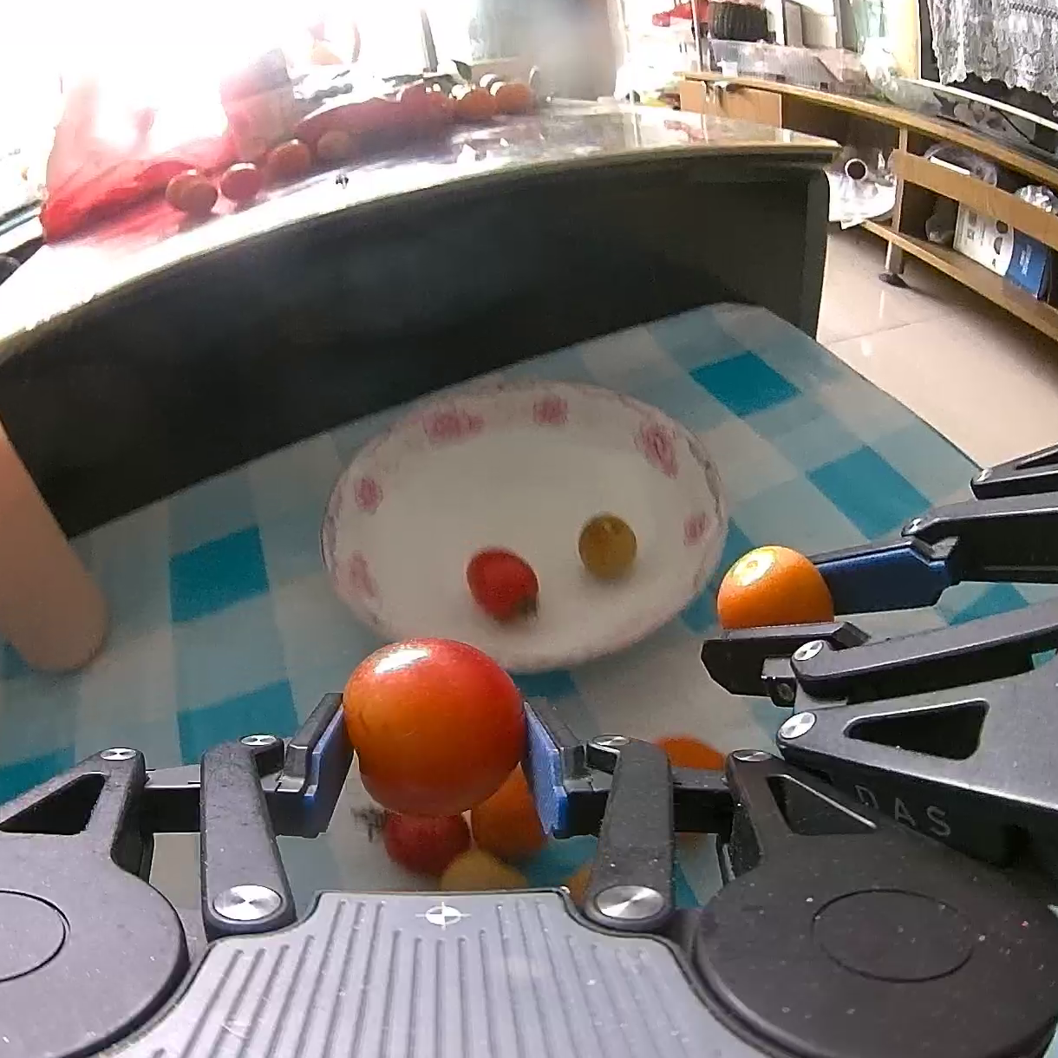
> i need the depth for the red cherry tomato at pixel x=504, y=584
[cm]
Somewhere near 25.5 cm.
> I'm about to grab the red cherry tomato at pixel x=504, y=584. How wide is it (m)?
About 0.027 m, judging by the image.
